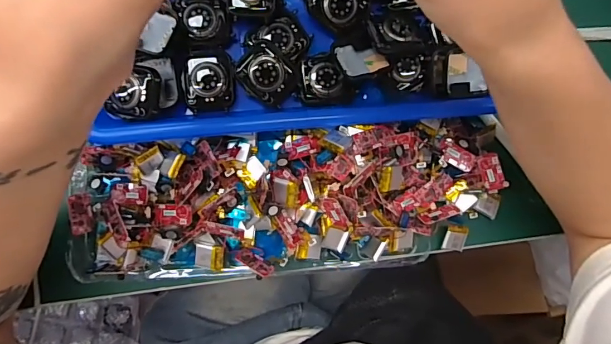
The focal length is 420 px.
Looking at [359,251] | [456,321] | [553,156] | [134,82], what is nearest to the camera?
[553,156]

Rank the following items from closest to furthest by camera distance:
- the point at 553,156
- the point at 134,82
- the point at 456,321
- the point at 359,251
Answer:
1. the point at 553,156
2. the point at 134,82
3. the point at 359,251
4. the point at 456,321

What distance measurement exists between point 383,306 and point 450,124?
196mm

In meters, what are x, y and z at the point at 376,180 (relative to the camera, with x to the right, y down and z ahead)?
(0.050, 0.006, 0.298)

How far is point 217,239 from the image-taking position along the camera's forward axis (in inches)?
12.06

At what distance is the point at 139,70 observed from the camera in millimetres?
286

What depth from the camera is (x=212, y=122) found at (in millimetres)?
309

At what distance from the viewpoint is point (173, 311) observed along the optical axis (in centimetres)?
47.7

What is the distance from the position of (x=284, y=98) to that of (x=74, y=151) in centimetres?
15.6

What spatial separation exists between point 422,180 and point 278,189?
0.364 feet

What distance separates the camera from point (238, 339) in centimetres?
43.9

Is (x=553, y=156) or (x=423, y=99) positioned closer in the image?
(x=553, y=156)

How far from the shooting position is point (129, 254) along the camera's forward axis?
0.302 m

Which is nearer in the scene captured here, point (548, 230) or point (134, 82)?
point (134, 82)

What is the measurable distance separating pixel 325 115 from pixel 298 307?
0.234m

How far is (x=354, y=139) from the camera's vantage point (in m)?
0.292

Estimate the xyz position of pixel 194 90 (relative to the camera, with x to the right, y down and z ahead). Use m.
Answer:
(-0.080, -0.059, 0.302)

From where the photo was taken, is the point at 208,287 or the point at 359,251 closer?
the point at 359,251

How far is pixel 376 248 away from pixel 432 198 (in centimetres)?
5.8

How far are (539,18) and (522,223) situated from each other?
0.720 feet

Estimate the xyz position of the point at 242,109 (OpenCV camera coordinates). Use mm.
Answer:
(-47, -47, 312)

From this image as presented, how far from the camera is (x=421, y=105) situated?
12.58 inches

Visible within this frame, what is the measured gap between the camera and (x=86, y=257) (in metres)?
0.307
